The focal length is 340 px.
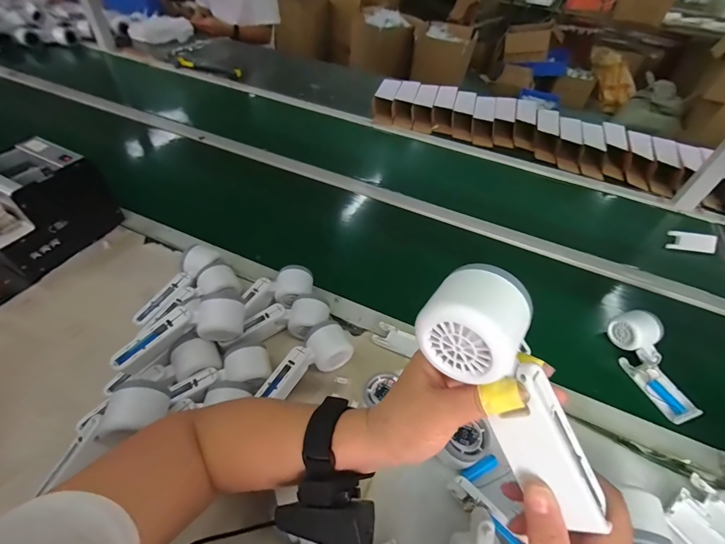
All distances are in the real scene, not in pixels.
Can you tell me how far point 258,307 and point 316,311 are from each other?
9.7 centimetres

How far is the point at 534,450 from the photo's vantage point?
208 millimetres

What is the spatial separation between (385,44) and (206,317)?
2.29 meters

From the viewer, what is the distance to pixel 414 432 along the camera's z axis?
224mm

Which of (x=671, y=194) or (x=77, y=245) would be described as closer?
(x=77, y=245)

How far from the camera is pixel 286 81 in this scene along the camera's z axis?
170.4 cm

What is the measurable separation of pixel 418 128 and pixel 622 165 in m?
0.55

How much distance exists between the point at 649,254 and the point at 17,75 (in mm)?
1715

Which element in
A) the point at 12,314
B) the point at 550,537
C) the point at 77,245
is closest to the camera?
the point at 550,537

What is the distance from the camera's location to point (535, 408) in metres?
0.20

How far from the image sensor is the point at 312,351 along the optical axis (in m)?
0.48

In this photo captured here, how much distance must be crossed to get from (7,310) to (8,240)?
10.2 cm

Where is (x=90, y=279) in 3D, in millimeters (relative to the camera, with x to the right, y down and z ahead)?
(-453, 12, 568)

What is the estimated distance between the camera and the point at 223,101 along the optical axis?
1814 mm

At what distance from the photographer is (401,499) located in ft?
1.32

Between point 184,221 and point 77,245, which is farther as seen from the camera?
point 184,221

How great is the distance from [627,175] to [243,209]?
42.83 inches

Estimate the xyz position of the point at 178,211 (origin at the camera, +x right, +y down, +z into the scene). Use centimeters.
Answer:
(-52.2, -17.1, 96.6)

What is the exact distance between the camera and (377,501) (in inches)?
15.77

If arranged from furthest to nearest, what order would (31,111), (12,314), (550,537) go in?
(31,111)
(12,314)
(550,537)

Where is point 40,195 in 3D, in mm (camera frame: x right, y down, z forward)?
(-472, -112, 500)

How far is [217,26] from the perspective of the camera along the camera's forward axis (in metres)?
1.34

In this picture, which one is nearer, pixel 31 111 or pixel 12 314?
pixel 12 314
